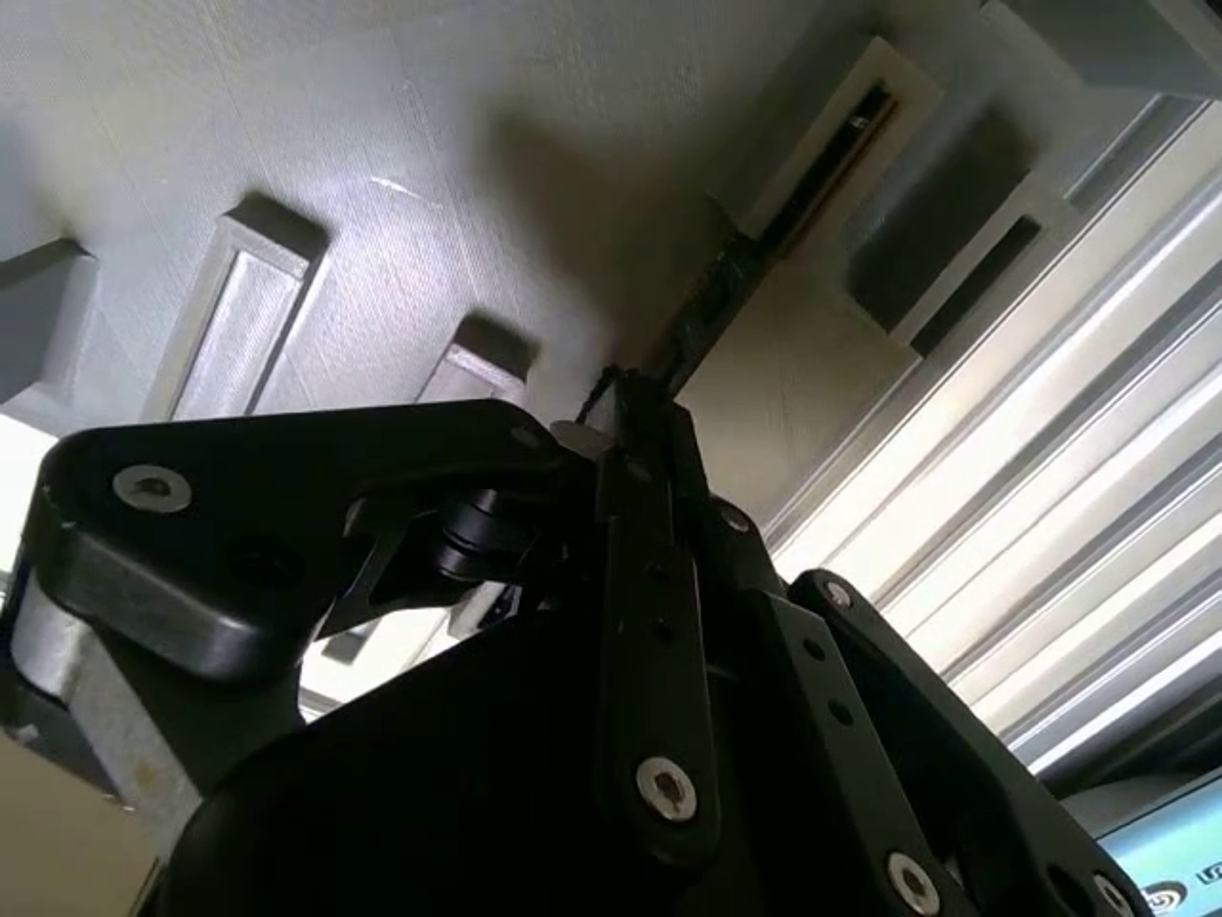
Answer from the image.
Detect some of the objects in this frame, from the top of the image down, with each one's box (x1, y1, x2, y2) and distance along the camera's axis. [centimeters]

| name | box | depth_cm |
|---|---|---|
| grey rectangular block | [712, 31, 941, 260] | 12.3 |
| silver ribbed metal panel | [769, 107, 1222, 770] | 19.9 |
| grey rectangular block | [848, 109, 1035, 332] | 14.6 |
| grey rectangular block | [143, 197, 327, 422] | 14.3 |
| grey rectangular block | [418, 315, 533, 403] | 15.3 |

